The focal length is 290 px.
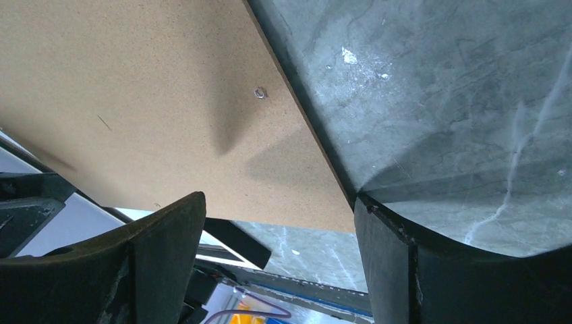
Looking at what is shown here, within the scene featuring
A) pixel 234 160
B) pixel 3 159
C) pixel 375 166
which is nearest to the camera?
pixel 375 166

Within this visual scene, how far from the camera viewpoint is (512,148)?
8.9 centimetres

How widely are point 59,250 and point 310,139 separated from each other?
0.089 metres

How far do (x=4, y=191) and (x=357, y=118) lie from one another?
0.366 m

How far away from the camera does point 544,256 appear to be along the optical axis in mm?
41

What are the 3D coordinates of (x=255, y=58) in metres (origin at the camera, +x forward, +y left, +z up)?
(0.102, 0.013, 0.036)

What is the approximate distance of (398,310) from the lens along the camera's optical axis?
8.7 cm

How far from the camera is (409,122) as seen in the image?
0.323ft

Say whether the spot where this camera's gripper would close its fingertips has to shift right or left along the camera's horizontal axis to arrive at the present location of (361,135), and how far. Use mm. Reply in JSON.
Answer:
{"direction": "right", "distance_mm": 33}

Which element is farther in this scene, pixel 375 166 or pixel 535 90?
pixel 375 166

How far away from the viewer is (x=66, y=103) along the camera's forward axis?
19.0 centimetres

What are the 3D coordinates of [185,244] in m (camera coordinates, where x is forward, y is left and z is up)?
(0.119, 0.044, -0.034)

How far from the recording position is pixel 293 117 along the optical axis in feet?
0.382

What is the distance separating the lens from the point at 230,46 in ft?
0.335

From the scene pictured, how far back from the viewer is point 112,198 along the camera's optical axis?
0.323 metres

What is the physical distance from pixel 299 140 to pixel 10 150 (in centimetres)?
74.9

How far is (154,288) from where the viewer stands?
9.3 cm

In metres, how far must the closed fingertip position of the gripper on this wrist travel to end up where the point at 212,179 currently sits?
0.062

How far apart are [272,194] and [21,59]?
6.47 inches

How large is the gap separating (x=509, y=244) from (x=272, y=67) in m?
0.126

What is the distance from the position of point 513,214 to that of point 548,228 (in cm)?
1.3

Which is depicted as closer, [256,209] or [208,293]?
[256,209]

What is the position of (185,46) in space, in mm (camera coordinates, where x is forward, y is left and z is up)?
(111, 40, 43)

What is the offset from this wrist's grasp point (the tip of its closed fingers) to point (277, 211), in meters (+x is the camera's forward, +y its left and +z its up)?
(0.041, 0.003, -0.014)

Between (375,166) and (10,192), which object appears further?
(10,192)

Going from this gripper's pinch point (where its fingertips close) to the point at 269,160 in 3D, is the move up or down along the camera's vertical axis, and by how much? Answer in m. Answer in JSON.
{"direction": "up", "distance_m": 0.019}

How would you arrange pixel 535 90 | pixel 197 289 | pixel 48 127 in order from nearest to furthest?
pixel 535 90 → pixel 48 127 → pixel 197 289
